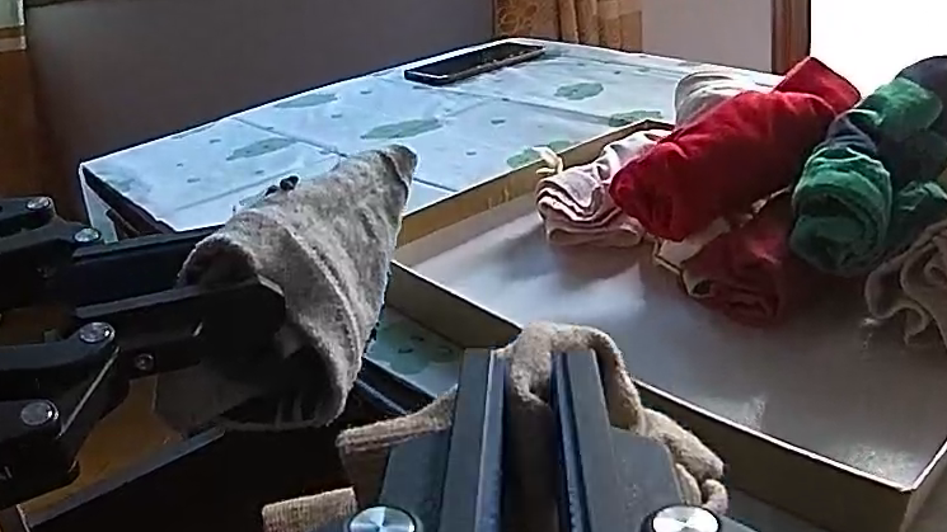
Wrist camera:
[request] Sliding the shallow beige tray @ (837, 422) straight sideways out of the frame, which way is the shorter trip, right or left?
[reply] Right
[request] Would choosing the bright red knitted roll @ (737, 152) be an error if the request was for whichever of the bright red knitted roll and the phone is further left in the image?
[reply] Yes
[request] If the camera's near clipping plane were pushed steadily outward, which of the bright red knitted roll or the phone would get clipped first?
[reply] The bright red knitted roll
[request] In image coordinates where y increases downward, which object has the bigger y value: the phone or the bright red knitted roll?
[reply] The bright red knitted roll
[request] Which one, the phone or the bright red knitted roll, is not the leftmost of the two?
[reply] The bright red knitted roll
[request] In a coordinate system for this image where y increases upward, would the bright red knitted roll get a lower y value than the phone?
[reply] Yes
